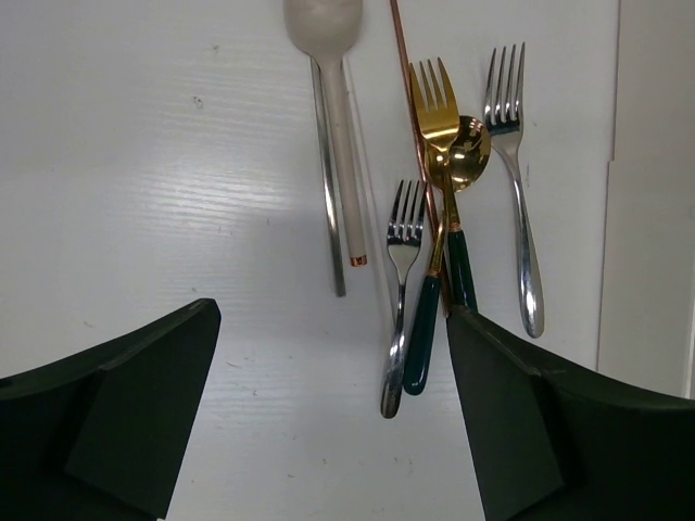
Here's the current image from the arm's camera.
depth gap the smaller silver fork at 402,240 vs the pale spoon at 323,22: 5cm.
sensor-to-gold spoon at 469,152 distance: 25cm.
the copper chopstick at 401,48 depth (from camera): 26cm.
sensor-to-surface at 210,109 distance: 26cm.
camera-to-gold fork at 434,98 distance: 26cm.
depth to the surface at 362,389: 30cm.
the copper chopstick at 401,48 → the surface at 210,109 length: 12cm.
